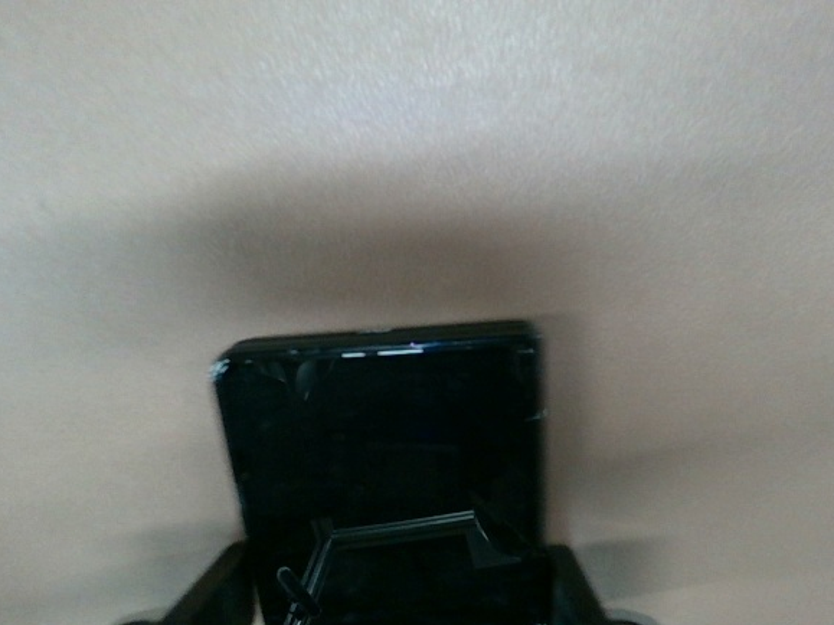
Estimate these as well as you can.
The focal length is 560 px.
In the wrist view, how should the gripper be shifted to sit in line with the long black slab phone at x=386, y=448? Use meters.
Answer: 0.000 metres left / 0.044 metres up.
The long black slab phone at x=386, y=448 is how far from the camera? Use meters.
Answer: About 0.124 metres.
